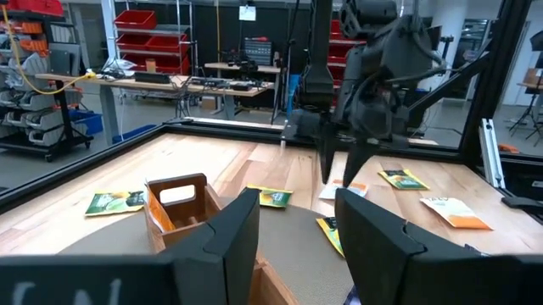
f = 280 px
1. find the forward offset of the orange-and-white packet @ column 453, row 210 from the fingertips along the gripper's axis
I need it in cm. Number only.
26.5
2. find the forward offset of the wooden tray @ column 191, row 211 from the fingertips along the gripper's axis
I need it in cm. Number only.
19.8
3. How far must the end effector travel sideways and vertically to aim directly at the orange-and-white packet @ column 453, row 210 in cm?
right: 26.2 / down: 16.5
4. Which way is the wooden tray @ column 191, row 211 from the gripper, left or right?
left
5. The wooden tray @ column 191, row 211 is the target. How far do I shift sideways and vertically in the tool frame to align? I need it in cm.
left: 11.3 / down: 12.6
